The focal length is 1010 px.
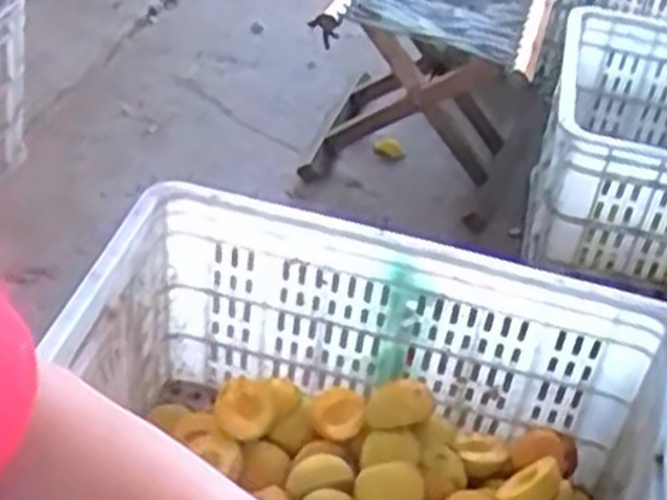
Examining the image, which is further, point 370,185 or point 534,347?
point 370,185

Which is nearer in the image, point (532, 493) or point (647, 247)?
point (532, 493)

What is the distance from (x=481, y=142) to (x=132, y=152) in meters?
0.520

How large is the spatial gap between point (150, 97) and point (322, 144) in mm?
304

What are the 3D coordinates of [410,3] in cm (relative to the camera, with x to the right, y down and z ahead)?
(10.9, -35.1, 141.9)

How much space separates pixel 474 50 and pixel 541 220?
0.244 m

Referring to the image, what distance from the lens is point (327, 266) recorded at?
1004mm

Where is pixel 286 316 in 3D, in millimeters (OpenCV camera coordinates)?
(-49, 69, 1068)

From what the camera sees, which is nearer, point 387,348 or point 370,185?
point 387,348

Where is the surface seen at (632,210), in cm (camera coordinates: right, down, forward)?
(36.2, -4.7, 120.9)

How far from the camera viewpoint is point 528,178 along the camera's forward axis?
1526 mm

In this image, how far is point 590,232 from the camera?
1.234 meters

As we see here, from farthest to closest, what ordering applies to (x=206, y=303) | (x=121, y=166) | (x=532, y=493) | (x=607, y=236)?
1. (x=121, y=166)
2. (x=607, y=236)
3. (x=206, y=303)
4. (x=532, y=493)

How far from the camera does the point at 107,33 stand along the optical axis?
1.784 meters

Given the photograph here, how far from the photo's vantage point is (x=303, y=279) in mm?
1026

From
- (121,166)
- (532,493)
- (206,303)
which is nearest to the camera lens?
(532,493)

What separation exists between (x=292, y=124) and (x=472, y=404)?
2.159 feet

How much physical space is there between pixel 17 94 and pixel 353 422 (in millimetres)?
660

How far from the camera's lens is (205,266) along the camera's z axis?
104.6cm

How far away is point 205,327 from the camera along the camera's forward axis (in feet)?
3.626

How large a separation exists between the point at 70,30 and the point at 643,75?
95.4 cm

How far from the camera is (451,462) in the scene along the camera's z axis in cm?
101.5

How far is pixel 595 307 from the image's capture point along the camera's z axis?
95.4cm
